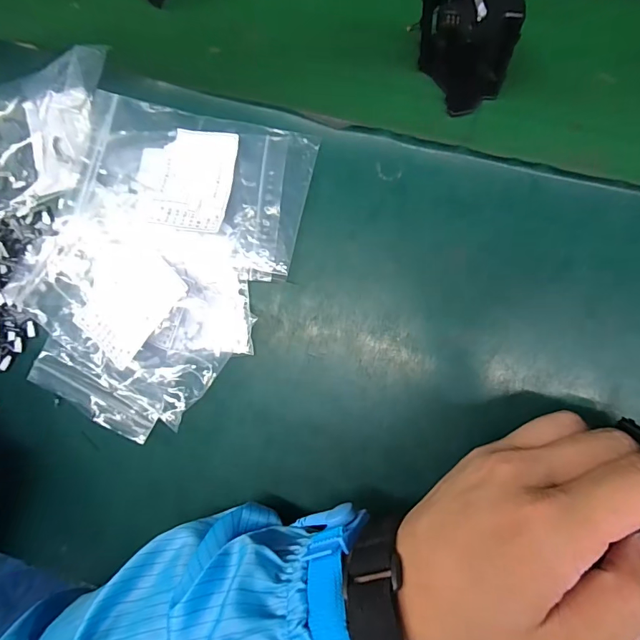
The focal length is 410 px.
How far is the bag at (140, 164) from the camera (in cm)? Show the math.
Opposite edges: (88, 164), (304, 210)
Real size: about 14.4 cm
Apparent size = sqrt((304 - 88)^2 + (210 - 164)^2) = 221 px
Depth = focal length * real size / apparent size = 410 * 14.4 / 221 = 26.7 cm
